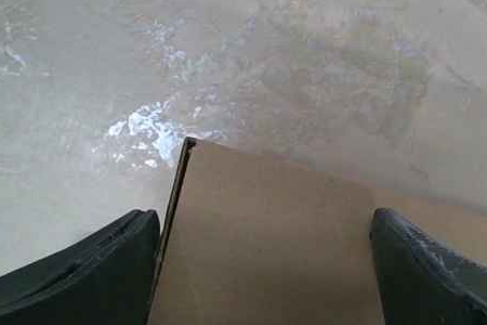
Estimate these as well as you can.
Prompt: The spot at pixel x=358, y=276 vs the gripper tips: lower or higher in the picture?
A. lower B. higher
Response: A

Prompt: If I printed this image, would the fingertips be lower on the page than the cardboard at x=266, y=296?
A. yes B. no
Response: B

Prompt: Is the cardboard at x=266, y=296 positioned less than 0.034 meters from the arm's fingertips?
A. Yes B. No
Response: A

